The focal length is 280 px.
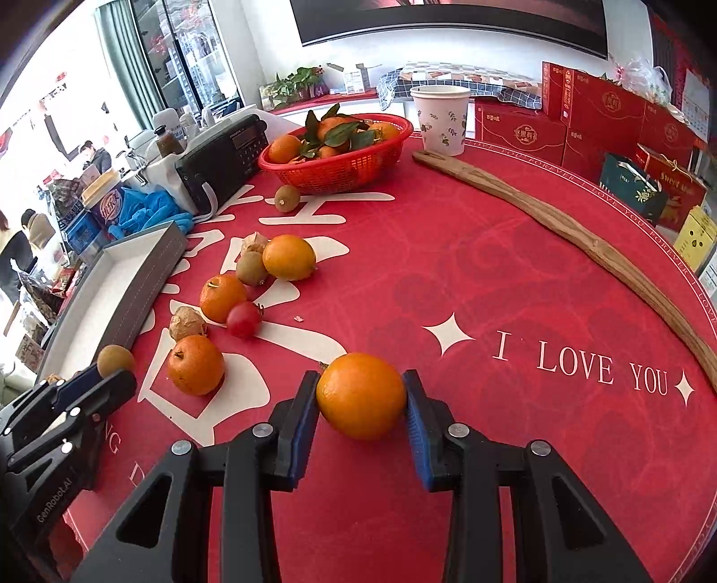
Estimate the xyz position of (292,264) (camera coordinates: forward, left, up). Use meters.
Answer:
(0.177, 0.045, 0.028)

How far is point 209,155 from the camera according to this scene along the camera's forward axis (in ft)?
0.865

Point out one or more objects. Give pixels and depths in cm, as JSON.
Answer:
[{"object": "red basket", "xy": [340, 167], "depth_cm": 21.9}]

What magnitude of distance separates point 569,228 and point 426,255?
127 millimetres

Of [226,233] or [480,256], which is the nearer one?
[480,256]

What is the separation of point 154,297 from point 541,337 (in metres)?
0.323

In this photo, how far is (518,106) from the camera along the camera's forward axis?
917 millimetres

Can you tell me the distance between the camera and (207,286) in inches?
6.52

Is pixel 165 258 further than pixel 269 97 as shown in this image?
No

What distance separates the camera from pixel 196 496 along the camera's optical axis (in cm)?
5.1

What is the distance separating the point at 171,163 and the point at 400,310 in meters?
0.327

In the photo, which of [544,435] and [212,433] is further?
[212,433]

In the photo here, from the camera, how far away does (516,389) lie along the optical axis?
0.121m

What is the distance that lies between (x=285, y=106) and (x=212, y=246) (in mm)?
1845

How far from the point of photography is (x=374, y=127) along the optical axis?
0.227 m

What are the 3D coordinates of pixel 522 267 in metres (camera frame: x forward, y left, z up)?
(0.167, -0.112, 0.027)

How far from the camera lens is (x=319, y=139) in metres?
0.234

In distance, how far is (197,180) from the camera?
0.258 m
